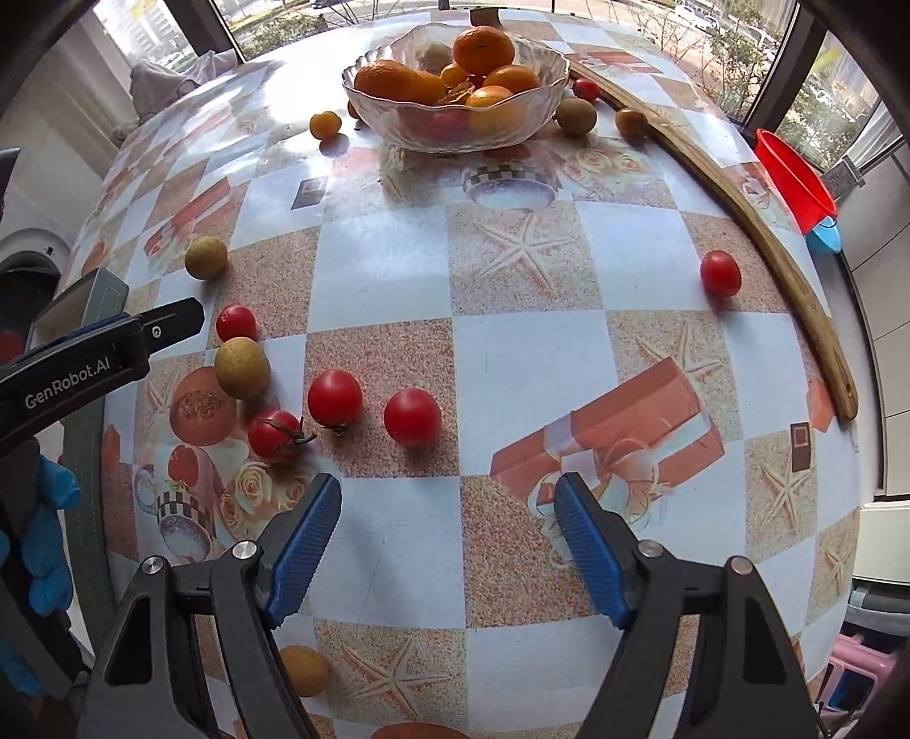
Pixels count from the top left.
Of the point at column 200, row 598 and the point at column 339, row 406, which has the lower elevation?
the point at column 339, row 406
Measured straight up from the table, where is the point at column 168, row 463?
around 0 millimetres
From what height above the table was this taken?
around 132 millimetres
